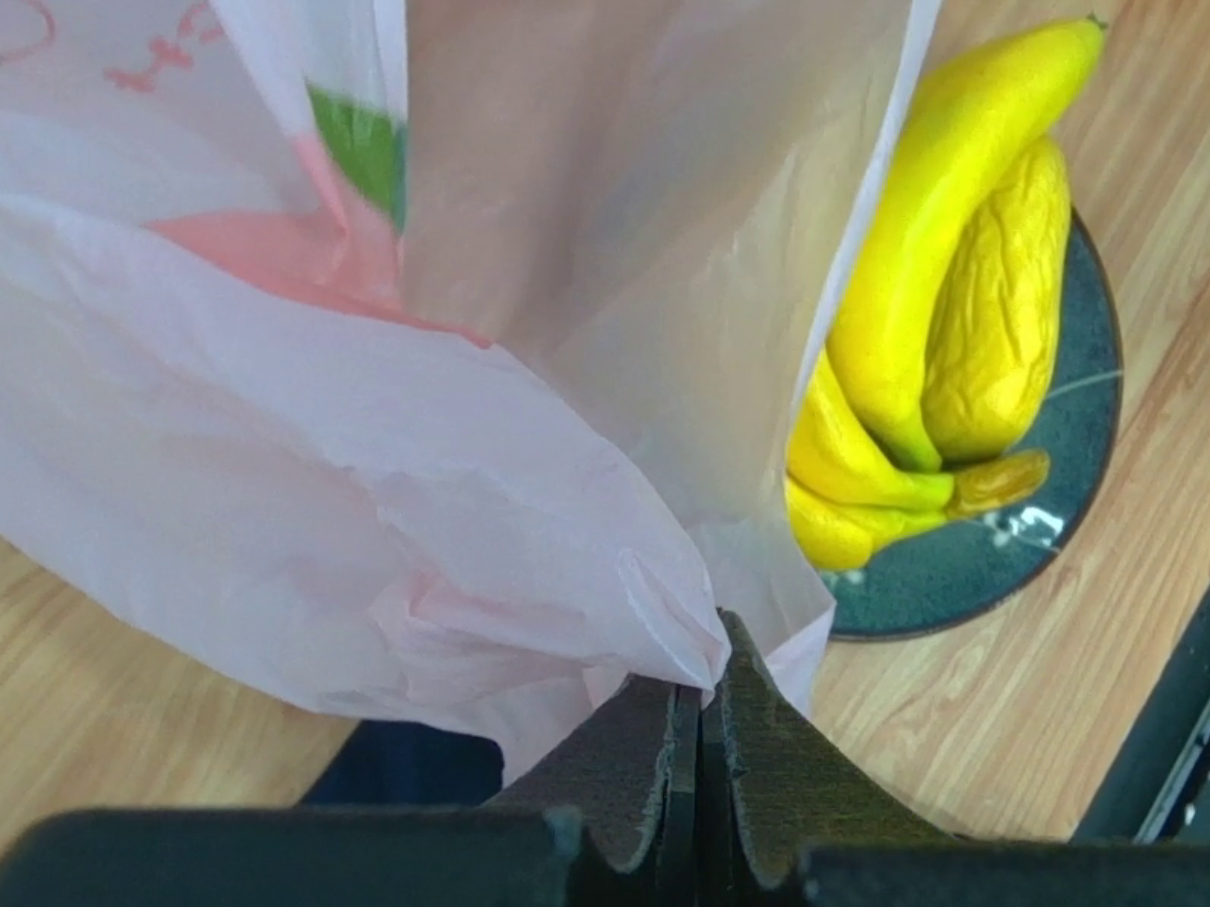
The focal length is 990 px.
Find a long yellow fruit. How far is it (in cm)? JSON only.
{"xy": [987, 102], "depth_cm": 30.5}
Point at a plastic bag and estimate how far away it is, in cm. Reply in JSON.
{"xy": [406, 479], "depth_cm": 11.6}
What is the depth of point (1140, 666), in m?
0.399
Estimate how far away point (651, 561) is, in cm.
11.3
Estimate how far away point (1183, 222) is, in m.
0.423
